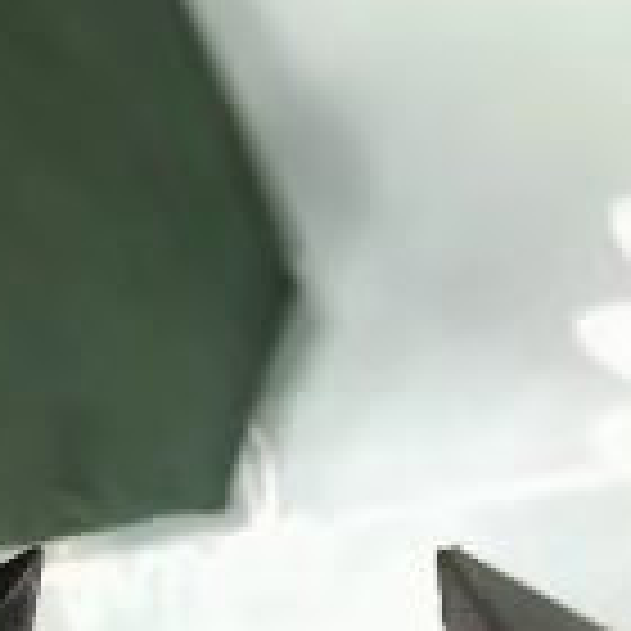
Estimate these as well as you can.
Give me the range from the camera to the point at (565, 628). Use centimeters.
About 15.6 centimeters
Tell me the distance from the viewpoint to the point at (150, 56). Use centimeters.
About 20.7 centimeters
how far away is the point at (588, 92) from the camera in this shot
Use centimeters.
About 17.6 centimeters
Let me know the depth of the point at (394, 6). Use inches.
About 7.3 inches
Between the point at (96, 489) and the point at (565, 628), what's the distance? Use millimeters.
About 146 millimeters
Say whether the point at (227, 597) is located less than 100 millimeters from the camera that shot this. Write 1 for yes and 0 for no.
0
